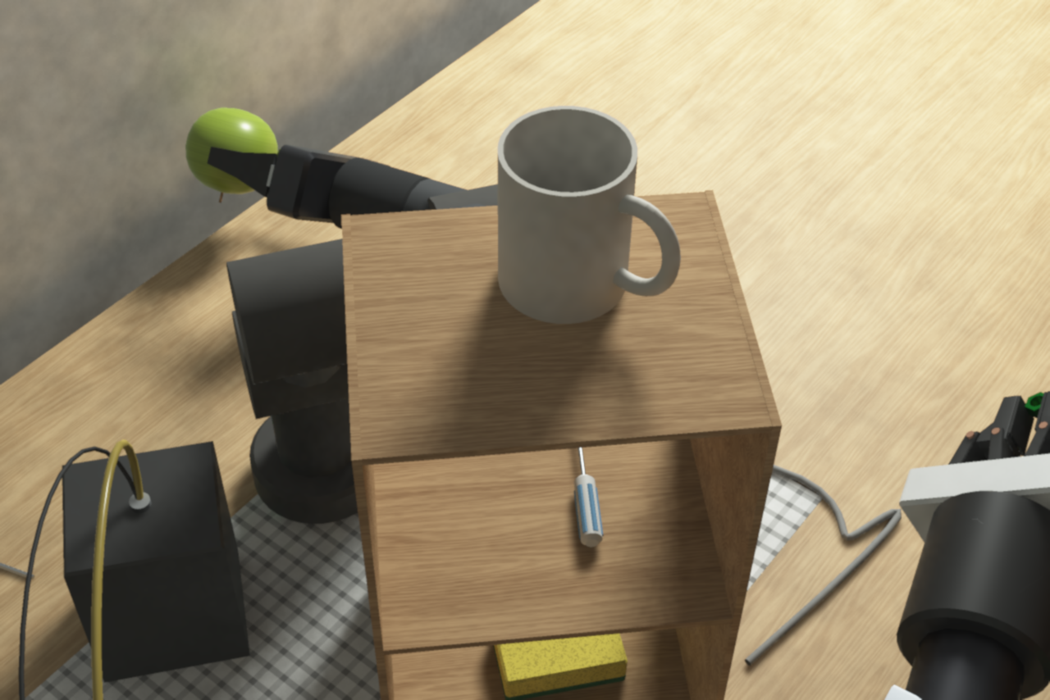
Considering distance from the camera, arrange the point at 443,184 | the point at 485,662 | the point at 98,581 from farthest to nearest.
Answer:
the point at 443,184, the point at 485,662, the point at 98,581

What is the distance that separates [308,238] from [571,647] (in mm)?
527

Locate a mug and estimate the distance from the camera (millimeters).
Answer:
(577, 232), 786 millimeters

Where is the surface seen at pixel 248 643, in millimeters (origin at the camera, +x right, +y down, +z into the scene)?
(-208, 222, 1129)

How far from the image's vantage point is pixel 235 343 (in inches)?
52.72

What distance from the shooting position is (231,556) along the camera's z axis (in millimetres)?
1086

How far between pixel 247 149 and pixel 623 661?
1.901 ft

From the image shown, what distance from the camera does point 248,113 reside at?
137.1 centimetres

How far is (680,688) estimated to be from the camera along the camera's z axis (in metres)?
1.101

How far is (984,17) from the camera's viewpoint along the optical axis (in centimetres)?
168.7

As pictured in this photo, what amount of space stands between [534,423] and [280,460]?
46.6 centimetres

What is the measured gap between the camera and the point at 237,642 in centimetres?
110.3

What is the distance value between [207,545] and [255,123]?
1.580 feet

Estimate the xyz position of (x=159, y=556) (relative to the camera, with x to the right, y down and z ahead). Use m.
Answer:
(-0.247, 0.139, 1.012)

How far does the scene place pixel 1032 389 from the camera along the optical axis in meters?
1.310

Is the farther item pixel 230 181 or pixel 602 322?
pixel 230 181

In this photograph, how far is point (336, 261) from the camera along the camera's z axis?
980 mm

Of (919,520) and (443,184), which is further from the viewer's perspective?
(443,184)
